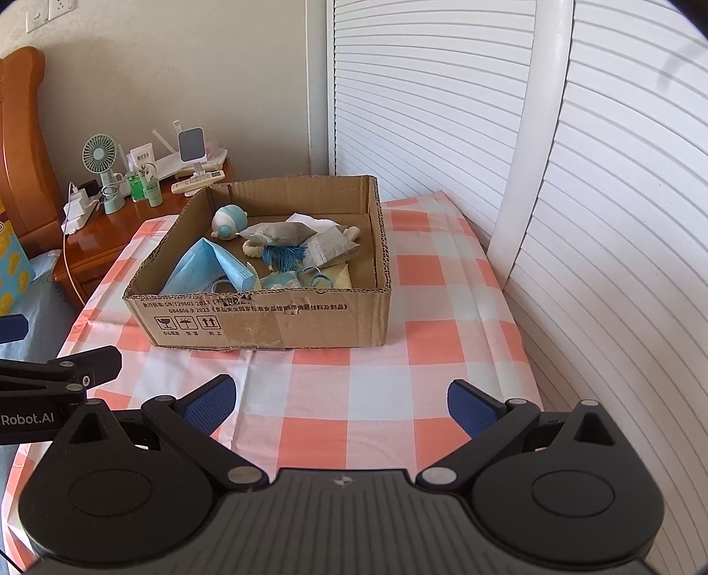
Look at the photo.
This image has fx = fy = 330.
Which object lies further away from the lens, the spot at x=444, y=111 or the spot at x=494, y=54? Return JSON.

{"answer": "spot at x=444, y=111"}

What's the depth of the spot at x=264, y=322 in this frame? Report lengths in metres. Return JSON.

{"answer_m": 0.281}

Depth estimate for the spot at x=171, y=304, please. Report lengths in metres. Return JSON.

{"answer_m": 0.263}

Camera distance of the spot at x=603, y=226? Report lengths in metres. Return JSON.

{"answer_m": 0.251}

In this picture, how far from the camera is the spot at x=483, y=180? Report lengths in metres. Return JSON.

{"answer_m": 0.444}

